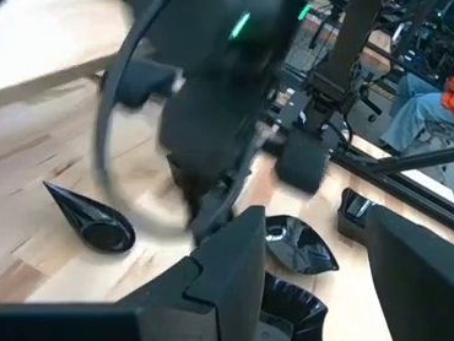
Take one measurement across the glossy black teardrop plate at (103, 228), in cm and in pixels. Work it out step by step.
Physical size ≈ 3.7 cm
Opposite edges: (78, 235), (94, 200)
Size in pixels = sqrt((94 - 78)^2 + (235 - 200)^2) = 38 px
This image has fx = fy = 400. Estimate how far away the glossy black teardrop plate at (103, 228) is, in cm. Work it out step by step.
Depth = focal length * physical size / size in pixels = 400 * 3.7 / 38 = 38.9 cm
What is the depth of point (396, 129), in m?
2.893
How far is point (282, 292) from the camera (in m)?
0.390
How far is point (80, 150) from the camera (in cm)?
45.5
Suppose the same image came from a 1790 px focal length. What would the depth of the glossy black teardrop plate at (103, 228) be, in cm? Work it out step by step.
Depth = focal length * physical size / size in pixels = 1790 * 3.7 / 38 = 174.3 cm
